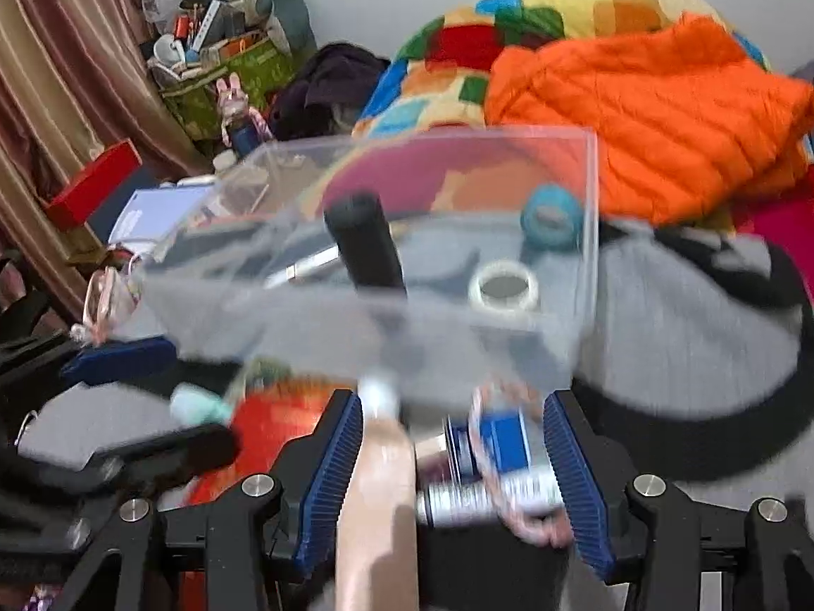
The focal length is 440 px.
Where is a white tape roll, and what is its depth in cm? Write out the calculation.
Location: (502, 286)
Edge pixels: (469, 287), (538, 287)
Size in the image = 538 − 469 = 69 px
Physical size ≈ 3.6 cm
Distance = focal length × physical size / size in the image = 440 × 3.6 / 69 = 23.0 cm
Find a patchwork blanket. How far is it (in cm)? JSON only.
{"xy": [436, 82], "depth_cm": 73.3}
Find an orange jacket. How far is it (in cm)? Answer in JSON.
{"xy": [694, 127], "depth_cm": 40.4}
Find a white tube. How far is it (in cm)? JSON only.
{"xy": [534, 490], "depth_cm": 15.8}
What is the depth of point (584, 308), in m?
0.15
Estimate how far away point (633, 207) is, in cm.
41.1
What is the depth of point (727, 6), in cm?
112.6
